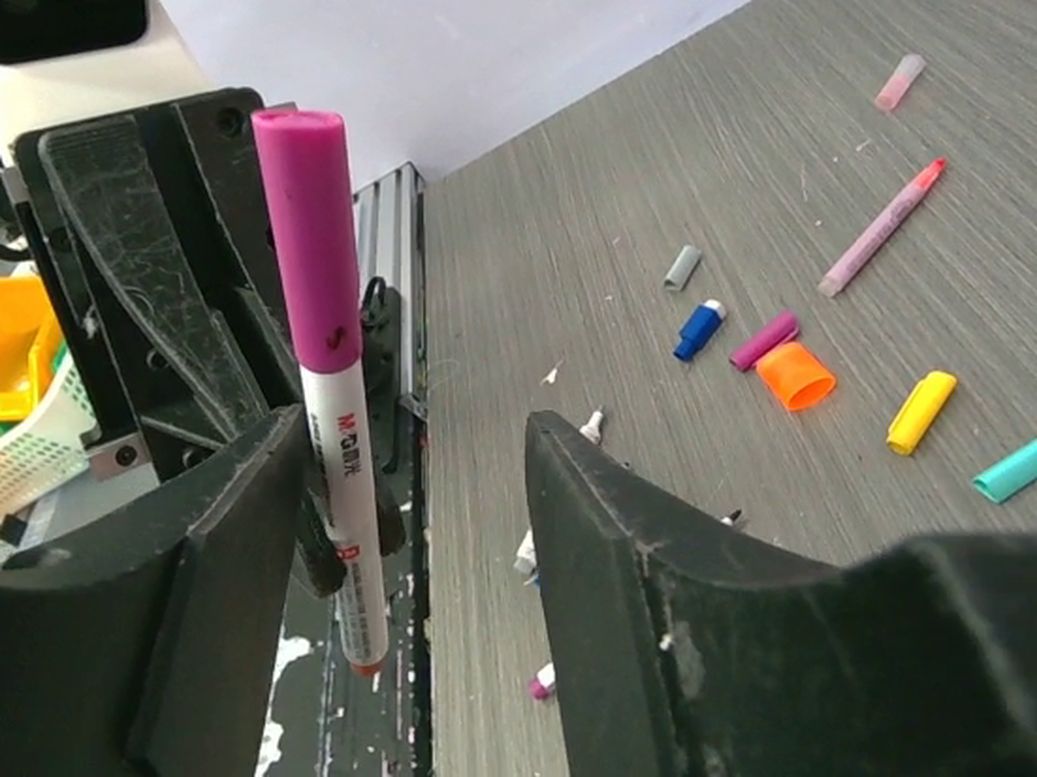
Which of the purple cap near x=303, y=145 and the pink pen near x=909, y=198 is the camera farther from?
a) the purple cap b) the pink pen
b) the pink pen
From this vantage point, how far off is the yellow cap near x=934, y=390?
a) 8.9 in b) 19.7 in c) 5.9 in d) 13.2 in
d) 13.2 in
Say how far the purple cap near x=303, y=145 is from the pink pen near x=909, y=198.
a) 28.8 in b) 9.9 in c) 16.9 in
c) 16.9 in
